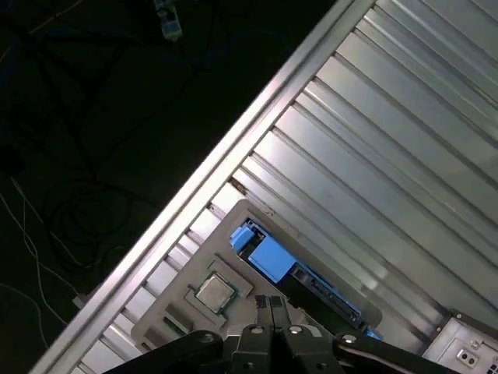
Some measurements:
Before the grasp: does the square silver processor chip fit within a 6.2 centimeters grip aperture?
=> yes
Depth estimate for the square silver processor chip, please. (Unit: centimetres) A rough figure will do. Leave out the unit.
=> 34
